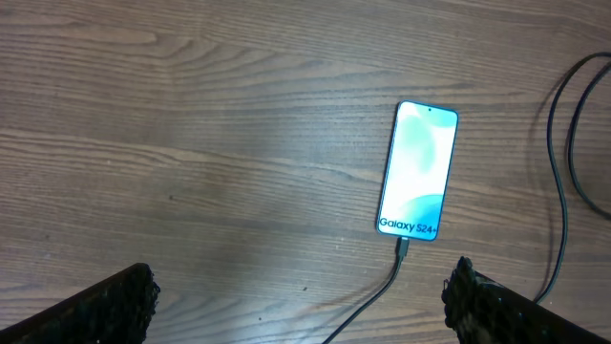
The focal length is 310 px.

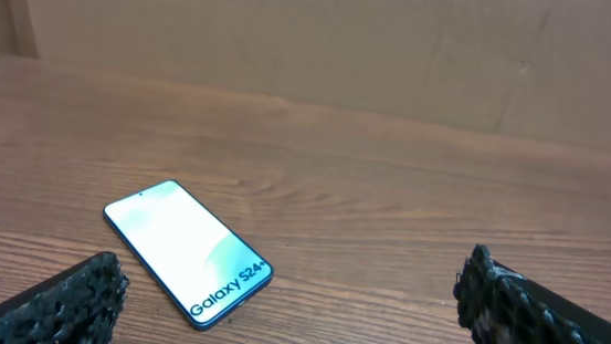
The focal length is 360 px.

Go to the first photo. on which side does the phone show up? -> right
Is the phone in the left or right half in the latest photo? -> left
